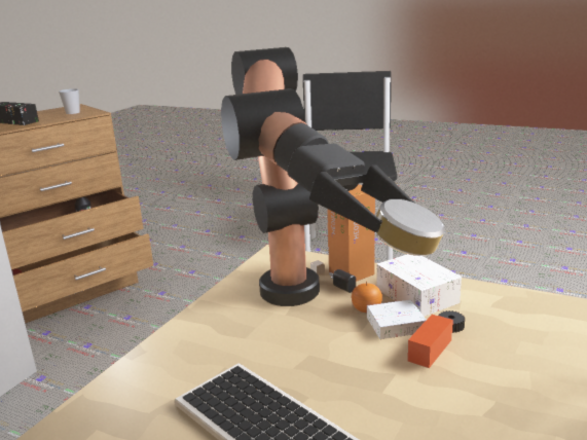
From the camera's point of view, which is nearer: the can at (409, 227) or the box at (418, 283)? -> the can
Determine the distance from the can at (409, 227) to the plug at (343, 280). Answer in cm. -> 53.9 centimeters
Which is closer: the block at (430, 340), the plug at (343, 280)? -> the block
Can you measure point (150, 371) to the box at (418, 283) in cm? -> 51.9 centimeters
Could you work out the distance between point (405, 273) and the block at (430, 340) in cm? -> 21.3 centimeters
Give me the depth of point (374, 271). Answer in cm. -> 131.7 centimeters
I'd like to know the distance between point (389, 228) and point (374, 271). Answer in cm. -> 60.5 centimeters
